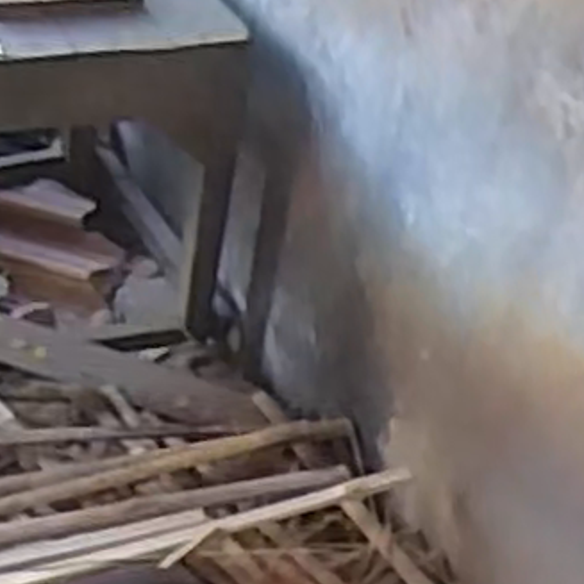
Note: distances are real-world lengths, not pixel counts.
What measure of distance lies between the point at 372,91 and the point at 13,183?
0.599 metres

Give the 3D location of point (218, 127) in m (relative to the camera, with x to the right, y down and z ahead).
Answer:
(-0.082, -0.184, 1.441)

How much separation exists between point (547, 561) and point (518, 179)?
0.345m

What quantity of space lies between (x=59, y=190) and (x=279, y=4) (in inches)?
18.81

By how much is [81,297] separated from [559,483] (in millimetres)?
704

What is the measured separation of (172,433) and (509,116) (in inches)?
19.74

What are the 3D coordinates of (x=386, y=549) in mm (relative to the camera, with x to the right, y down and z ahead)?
(93, 253, 1234)

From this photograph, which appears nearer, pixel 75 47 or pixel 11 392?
pixel 75 47

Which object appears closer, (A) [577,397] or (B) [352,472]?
(A) [577,397]

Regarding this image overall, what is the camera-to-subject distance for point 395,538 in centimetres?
126.3

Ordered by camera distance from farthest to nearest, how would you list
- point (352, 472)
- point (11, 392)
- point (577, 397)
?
1. point (11, 392)
2. point (352, 472)
3. point (577, 397)

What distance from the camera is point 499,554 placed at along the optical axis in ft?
3.849

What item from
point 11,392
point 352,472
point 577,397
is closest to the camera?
point 577,397

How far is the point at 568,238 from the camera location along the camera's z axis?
3.235ft

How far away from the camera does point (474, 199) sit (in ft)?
3.541

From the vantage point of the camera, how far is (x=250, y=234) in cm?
146.4

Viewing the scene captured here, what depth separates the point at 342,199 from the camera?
50.63 inches

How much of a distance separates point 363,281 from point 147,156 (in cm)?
36.5

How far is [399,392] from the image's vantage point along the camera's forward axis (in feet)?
4.133

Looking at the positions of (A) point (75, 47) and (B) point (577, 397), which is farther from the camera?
(A) point (75, 47)

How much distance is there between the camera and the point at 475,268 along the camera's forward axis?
1.102m

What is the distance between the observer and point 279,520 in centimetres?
119.4

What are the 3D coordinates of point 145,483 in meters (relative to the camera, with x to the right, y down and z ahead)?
(-0.142, 0.186, 1.222)
